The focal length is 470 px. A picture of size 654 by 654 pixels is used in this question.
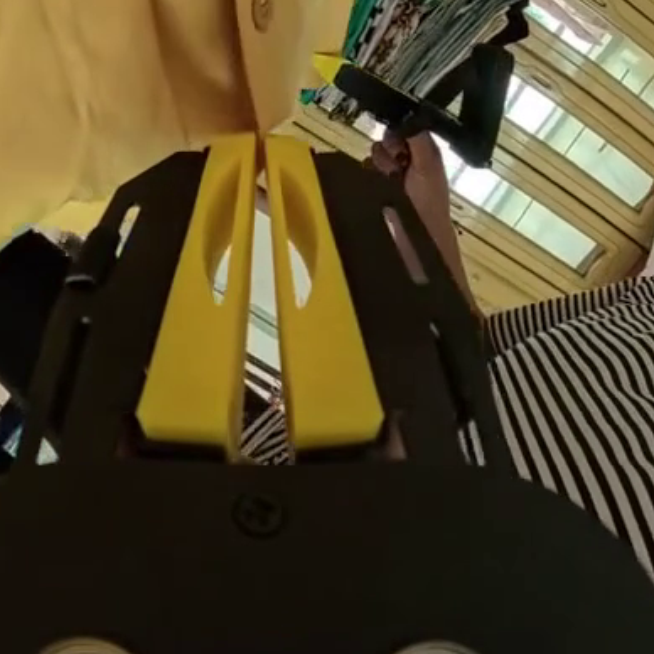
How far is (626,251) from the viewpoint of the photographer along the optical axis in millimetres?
1786

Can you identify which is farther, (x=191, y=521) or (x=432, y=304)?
(x=432, y=304)

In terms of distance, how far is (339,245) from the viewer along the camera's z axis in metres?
0.09

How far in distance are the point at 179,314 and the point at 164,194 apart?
0.03 metres

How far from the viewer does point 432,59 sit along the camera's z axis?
2.486ft

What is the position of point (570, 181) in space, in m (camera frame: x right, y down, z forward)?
(0.940, -0.482, 1.635)

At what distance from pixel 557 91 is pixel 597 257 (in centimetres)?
74.7

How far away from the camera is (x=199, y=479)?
5.9 centimetres

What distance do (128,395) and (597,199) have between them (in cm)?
198.1

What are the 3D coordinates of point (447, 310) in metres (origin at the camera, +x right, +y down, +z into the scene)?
(0.022, -0.002, 0.086)

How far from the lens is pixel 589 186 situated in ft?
5.37

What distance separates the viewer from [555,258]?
185.8 cm

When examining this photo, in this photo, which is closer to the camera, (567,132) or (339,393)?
(339,393)

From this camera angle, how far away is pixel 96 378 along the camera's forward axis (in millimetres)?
70

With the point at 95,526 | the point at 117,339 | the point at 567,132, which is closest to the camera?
the point at 95,526

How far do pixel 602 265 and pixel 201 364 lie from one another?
2.14 m

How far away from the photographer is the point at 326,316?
0.08 m

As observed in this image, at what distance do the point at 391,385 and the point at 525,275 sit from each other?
6.461 feet

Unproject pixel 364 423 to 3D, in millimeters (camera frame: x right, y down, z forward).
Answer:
(6, 15, 73)

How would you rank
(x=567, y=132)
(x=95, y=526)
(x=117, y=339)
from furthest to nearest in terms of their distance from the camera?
(x=567, y=132) → (x=117, y=339) → (x=95, y=526)

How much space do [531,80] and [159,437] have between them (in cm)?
171.0

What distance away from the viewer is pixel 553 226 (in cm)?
177.6

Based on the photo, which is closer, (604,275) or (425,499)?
(425,499)
